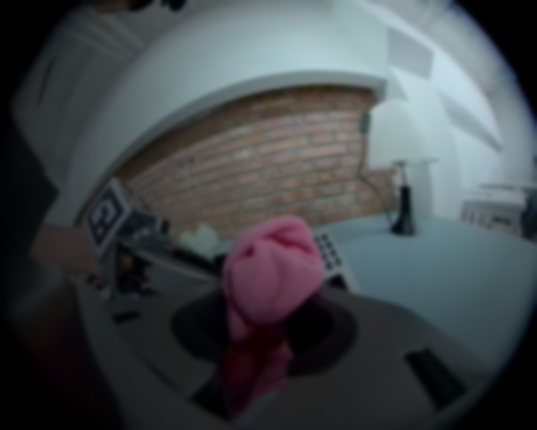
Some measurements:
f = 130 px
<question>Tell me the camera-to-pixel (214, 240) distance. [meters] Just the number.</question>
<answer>0.491</answer>
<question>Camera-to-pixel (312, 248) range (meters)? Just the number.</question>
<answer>0.086</answer>
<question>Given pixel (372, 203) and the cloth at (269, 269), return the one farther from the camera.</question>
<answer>pixel (372, 203)</answer>
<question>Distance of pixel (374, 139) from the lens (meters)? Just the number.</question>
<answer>0.252</answer>
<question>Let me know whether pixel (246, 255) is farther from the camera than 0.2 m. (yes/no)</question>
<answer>No.</answer>
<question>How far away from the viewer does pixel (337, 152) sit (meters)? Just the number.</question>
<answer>0.496</answer>
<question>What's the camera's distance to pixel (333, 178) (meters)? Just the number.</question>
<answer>0.513</answer>
